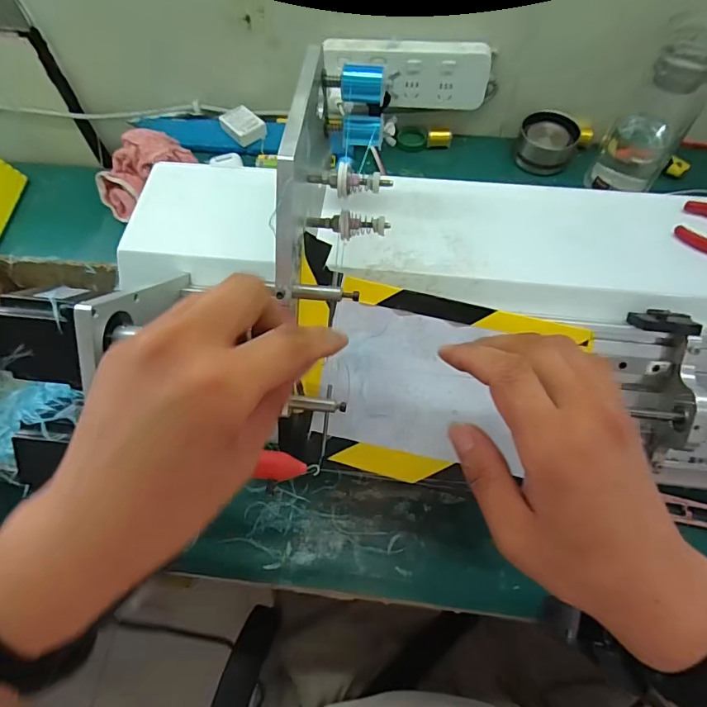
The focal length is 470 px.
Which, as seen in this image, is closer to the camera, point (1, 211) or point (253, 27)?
point (253, 27)

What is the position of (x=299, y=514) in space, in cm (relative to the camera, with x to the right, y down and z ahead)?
(-4.9, 14.6, 42.6)

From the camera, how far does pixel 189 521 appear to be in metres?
0.221

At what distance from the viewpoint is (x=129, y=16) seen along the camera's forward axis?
60.2 centimetres

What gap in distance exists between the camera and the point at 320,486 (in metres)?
0.438

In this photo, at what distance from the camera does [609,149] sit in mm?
559

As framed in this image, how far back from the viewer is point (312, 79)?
12.17 inches

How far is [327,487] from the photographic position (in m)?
0.437

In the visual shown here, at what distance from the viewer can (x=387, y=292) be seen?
1.168 ft

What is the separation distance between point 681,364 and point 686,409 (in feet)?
0.112

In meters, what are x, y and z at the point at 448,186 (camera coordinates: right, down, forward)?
(0.089, -0.156, 0.435)

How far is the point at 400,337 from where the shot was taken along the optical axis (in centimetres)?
36.0

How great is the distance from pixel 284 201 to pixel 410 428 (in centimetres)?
19.2

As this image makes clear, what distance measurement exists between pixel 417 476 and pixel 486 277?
0.563 feet

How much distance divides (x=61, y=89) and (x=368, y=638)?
2.742ft

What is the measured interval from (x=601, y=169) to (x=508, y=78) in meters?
0.168

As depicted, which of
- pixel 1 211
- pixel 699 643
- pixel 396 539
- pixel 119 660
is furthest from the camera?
pixel 119 660

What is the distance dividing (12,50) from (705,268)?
2.853 ft

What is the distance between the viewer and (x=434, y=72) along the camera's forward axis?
1.869 feet

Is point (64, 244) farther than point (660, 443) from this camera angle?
Yes

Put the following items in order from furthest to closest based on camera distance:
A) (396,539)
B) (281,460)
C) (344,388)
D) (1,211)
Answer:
(1,211) → (396,539) → (344,388) → (281,460)

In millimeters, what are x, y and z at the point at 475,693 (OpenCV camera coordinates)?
(127, 355, 489)

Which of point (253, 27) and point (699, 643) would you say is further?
point (253, 27)
